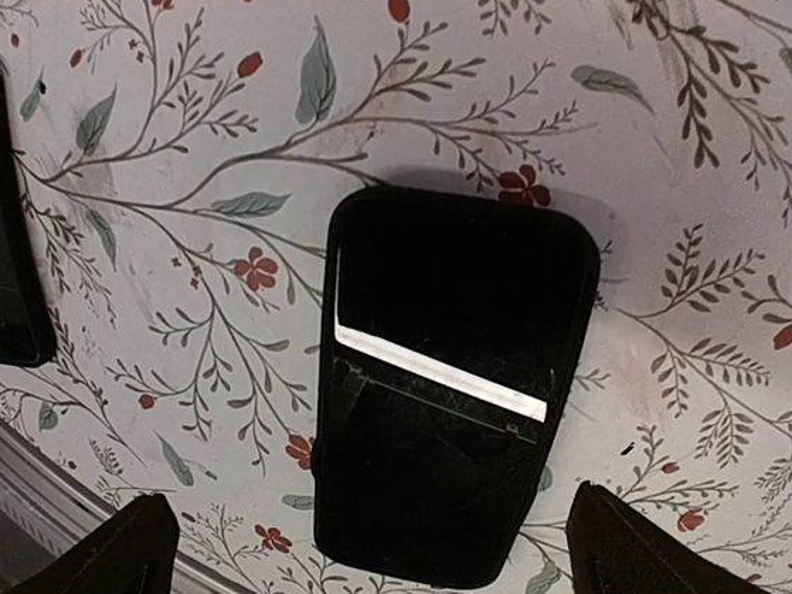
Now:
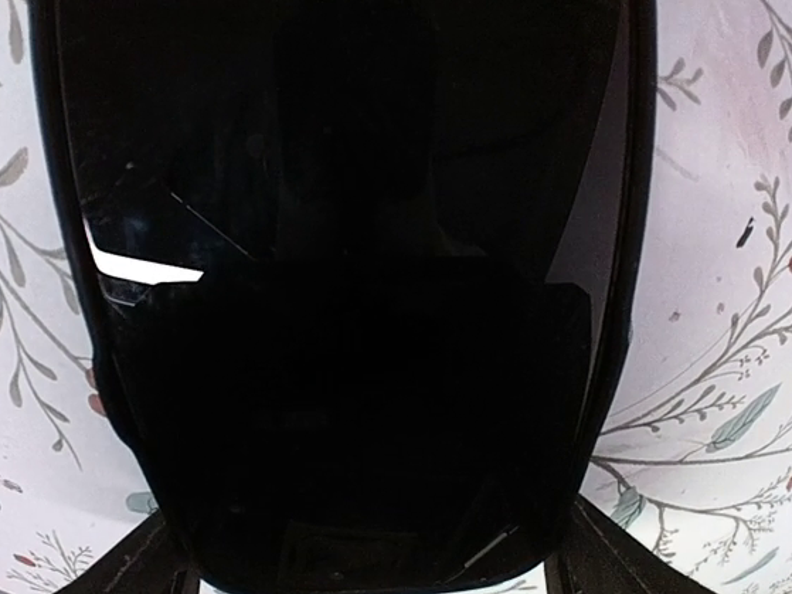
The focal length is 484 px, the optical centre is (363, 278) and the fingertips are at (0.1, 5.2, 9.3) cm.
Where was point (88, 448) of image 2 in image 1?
[274, 468]
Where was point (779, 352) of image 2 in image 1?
[656, 513]
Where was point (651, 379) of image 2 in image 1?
[562, 505]
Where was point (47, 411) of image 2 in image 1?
[258, 446]
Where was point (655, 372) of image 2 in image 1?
[566, 502]
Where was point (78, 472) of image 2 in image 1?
[261, 478]
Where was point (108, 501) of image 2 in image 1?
[271, 495]
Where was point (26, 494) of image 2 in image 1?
[218, 481]
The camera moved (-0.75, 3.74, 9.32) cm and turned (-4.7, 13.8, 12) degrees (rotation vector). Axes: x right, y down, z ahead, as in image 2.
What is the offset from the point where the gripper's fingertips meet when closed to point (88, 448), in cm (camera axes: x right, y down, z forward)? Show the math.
Match in image 1: (274, 468)
Lens distortion: too large to triangulate
Depth ~ 8.5 cm
Right of the camera ~ -5.7 cm
Down from the camera ~ 3.5 cm
From the fingertips = (right, down, depth) - fingertips = (-5.7, 3.5, 8.5) - (0.1, 5.2, 9.3) = (-5.8, -1.7, -0.8) cm
Between the fingers? no
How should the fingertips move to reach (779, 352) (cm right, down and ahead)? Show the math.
Match in image 1: (656, 513)
Lens distortion: large, but it has little effect on this depth
Without the rotation = (656, 513) rotated by (4.7, -13.8, -12) degrees = (541, 398)
Shift in x = 541 - 779 = -238 px
Pixels from centre = 541 - 363 = 178 px
Depth = (focal length * move right - pixels from centre * move ahead) / shift = (484 * (-0.75) - 178 * 9.32) / (-238) = (-363 - 1658.96) / (-238) = -2021.96 / (-238) = 8.5 cm
Right of the camera ~ 10.0 cm
Down from the camera ~ 1.8 cm
From the fingertips = (right, down, depth) - fingertips = (10.0, 1.8, 8.5) - (0.1, 5.2, 9.3) = (9.9, -3.4, -0.8) cm
Between the fingers? no
